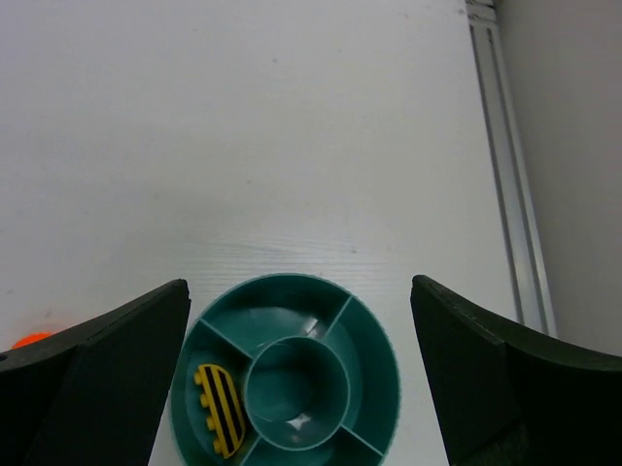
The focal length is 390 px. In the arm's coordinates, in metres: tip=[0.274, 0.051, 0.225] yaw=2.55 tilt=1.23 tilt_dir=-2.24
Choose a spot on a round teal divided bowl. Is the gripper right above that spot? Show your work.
Round teal divided bowl: pixel (316, 366)
Going straight down, the gripper lands at: (261, 333)
Gap right in the picture ≈ 0.039 m
Gap up in the picture ≈ -0.026 m
Picture right, in the arm's axes = (cos(yaw), sin(yaw)) = (cos(2.55), sin(2.55)) = (-0.830, 0.558)
Picture up, in the arm's axes = (-sin(yaw), cos(yaw)) = (-0.558, -0.830)
Move = gap right × picture right + gap up × picture up = 0.039 × (-0.830, 0.558) + (-0.026) × (-0.558, -0.830) = (-0.018, 0.043) m
Target = tip + move = (0.274, 0.051) + (-0.018, 0.043) = (0.256, 0.094) m
Distance to move = √((-0.018)² + 0.043²) = 0.047 m
Lined up (within 0.02 m)? 0.047 ≥ 0.02, so no
